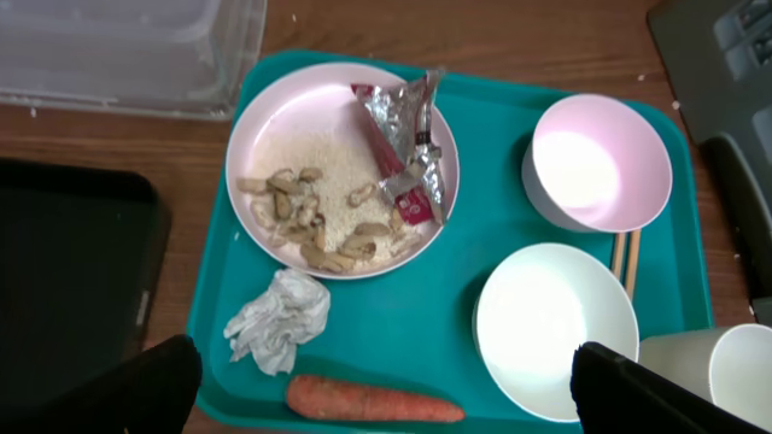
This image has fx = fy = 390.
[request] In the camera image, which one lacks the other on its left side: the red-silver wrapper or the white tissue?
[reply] the white tissue
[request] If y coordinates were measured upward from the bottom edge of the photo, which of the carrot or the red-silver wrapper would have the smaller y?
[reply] the carrot
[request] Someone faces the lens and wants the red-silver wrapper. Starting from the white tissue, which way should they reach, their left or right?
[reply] left
